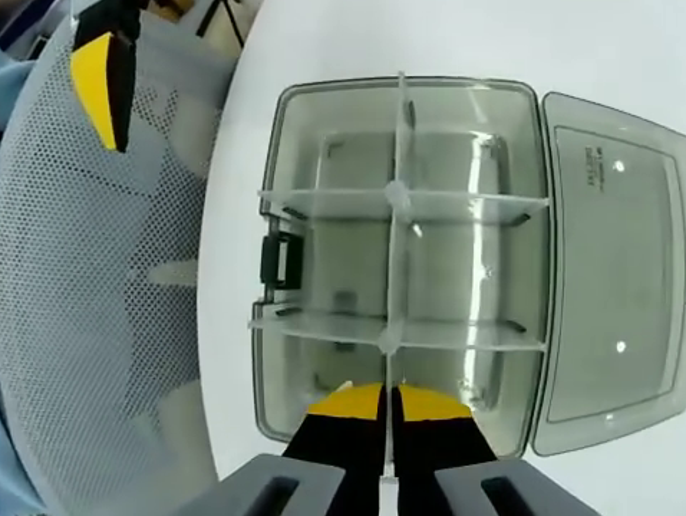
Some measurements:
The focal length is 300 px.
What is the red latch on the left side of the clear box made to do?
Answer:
The latch on the left side is black, not red, and it looks made to hold the lid shut.
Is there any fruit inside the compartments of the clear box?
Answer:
No, there isn't.
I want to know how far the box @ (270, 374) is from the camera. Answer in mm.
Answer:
127 millimeters
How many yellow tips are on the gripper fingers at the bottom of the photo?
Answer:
There are two yellow tips at the bottom.
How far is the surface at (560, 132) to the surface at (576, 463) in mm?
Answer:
192 millimeters
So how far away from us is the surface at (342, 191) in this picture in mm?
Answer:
109 millimeters
